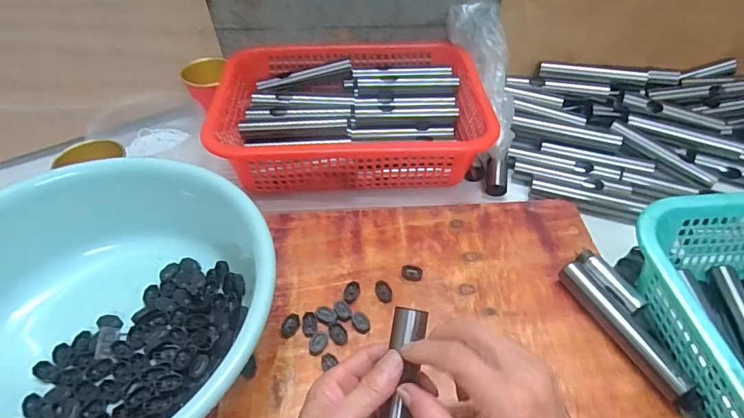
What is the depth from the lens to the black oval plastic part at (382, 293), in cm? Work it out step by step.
Edge pixels: (383, 280), (384, 303)
Actual size across the line of sight ≈ 2.3 cm
Size in pixels = √((384 − 383)² + (303 − 280)²) = 23 px
Focal length ≈ 450 px
Depth = focal length × actual size / size in pixels = 450 × 2.3 / 23 = 45.0 cm
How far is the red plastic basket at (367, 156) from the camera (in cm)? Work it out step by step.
Edge pixels: (200, 130), (499, 122)
Actual size across the line of sight ≈ 39.8 cm
Size in pixels = √((499 − 200)² + (130 − 122)²) = 299 px
Depth = focal length × actual size / size in pixels = 450 × 39.8 / 299 = 59.9 cm
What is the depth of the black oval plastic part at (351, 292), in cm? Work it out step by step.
Edge pixels: (351, 281), (351, 303)
Actual size across the line of sight ≈ 2.3 cm
Size in pixels = 303 − 281 = 22 px
Depth = focal length × actual size / size in pixels = 450 × 2.3 / 22 = 47.0 cm
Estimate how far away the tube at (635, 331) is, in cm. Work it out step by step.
Edge pixels: (567, 263), (698, 407)
Actual size across the line of sight ≈ 18.2 cm
Size in pixels = √((698 − 567)² + (407 − 263)²) = 195 px
Depth = focal length × actual size / size in pixels = 450 × 18.2 / 195 = 42.0 cm
